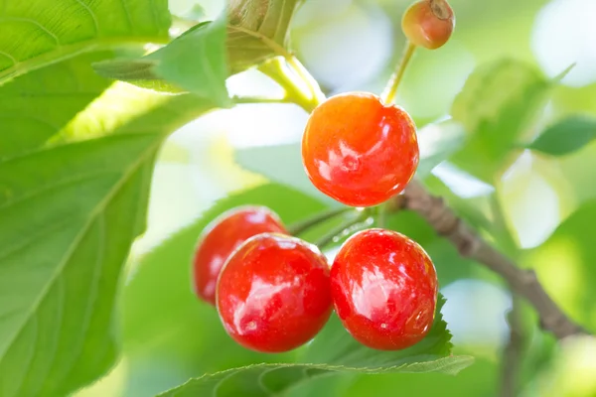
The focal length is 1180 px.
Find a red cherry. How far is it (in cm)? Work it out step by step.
Position in the image: (383, 289)
Edge pixels: (365, 230), (403, 347)
Size in pixels = sqrt((403 - 365)**2 + (347 - 230)**2) = 123 px
Real size ~ 2.1 cm
Distance = focal length * real size / size in pixels = 1180 * 2.1 / 123 = 20.1 cm
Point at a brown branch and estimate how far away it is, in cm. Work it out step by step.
Position in the image: (488, 258)
Edge pixels: (406, 189), (577, 333)
Size in pixels = sqrt((577 - 406)**2 + (333 - 189)**2) = 224 px
Real size ~ 4.7 cm
Distance = focal length * real size / size in pixels = 1180 * 4.7 / 224 = 24.8 cm
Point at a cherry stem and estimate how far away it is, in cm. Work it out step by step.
Position in the image: (317, 219)
Edge pixels: (288, 231), (352, 207)
Size in pixels = sqrt((352 - 288)**2 + (231 - 207)**2) = 68 px
Real size ~ 1.4 cm
Distance = focal length * real size / size in pixels = 1180 * 1.4 / 68 = 24.3 cm
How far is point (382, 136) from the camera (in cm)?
19.3
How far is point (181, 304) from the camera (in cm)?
31.4
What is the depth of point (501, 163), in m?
0.28
